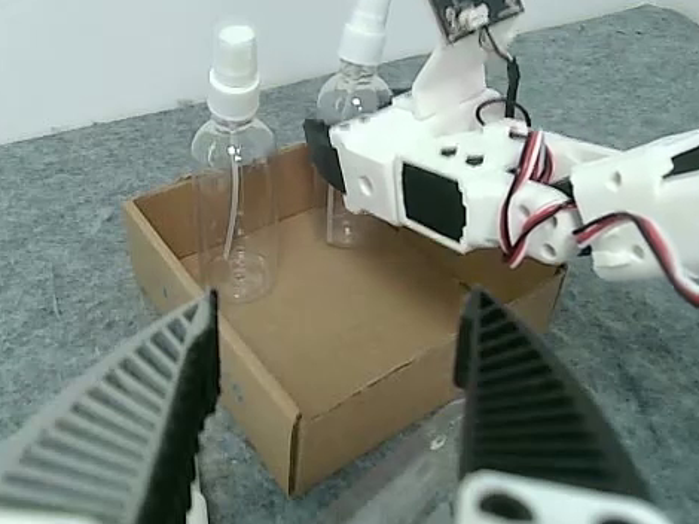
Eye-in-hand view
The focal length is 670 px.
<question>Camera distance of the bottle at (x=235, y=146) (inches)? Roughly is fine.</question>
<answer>12 in</answer>
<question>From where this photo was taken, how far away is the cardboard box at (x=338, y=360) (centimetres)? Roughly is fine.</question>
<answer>32 cm</answer>
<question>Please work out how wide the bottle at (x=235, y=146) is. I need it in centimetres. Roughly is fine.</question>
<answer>4 cm</answer>
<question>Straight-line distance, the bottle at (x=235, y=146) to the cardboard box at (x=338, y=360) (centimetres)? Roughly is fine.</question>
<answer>11 cm</answer>
